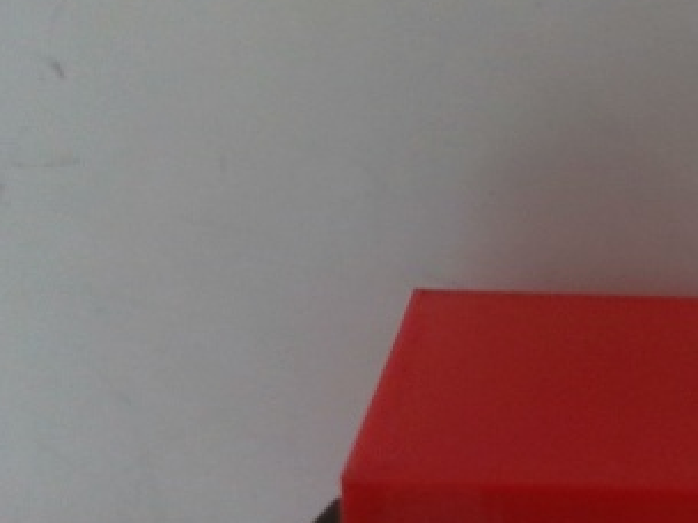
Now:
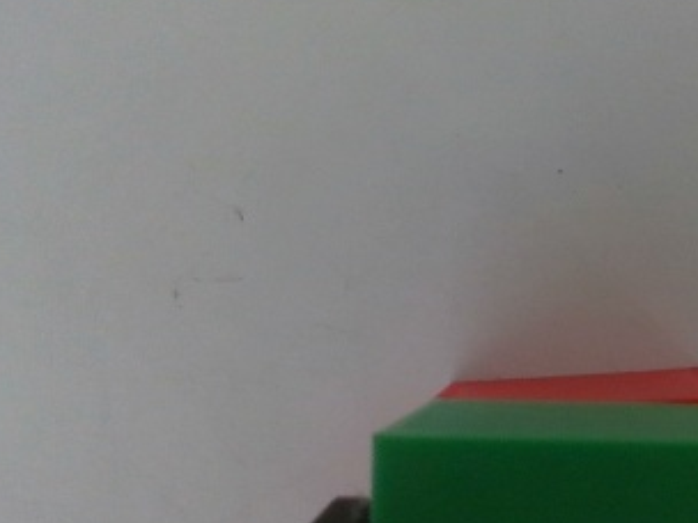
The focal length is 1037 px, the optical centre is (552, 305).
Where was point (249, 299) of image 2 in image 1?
[95, 190]
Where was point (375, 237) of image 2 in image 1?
[254, 92]
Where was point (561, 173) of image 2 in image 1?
out of view
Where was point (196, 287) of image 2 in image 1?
[22, 178]
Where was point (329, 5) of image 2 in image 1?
out of view
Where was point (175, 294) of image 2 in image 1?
out of view
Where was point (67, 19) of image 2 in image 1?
out of view
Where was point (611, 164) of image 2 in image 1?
out of view
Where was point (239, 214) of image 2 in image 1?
[58, 69]
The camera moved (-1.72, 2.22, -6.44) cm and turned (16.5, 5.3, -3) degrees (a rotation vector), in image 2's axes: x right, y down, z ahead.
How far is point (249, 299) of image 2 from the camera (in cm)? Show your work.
Match in image 1: (95, 190)
Lens distortion: small
Without the rotation = (95, 190) rotated by (-16.5, -5.3, 3) degrees = (-30, 465)
Disparity in x = -30 - 249 = -279 px
Pixels from centre = -30 - 552 = -582 px
Depth = (focal length × move right - pixels from centre × move ahead) / disparity = (1037 × (-1.72) - (-582) × (-6.44)) / (-279) = (-1783.64 - 3748.08) / (-279) = -5531.72 / (-279) = 19.8 cm
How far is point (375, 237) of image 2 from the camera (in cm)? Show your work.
Match in image 1: (254, 92)
Lens distortion: small
Without the rotation = (254, 92) rotated by (-16.5, -5.3, 3) degrees = (157, 374)
Disparity in x = 157 - 375 = -218 px
Pixels from centre = 157 - 552 = -395 px
Depth = (focal length × move right - pixels from centre × move ahead) / disparity = (1037 × (-1.72) - (-395) × (-6.44)) / (-218) = (-1783.64 - 2543.8) / (-218) = -4327.44 / (-218) = 19.9 cm
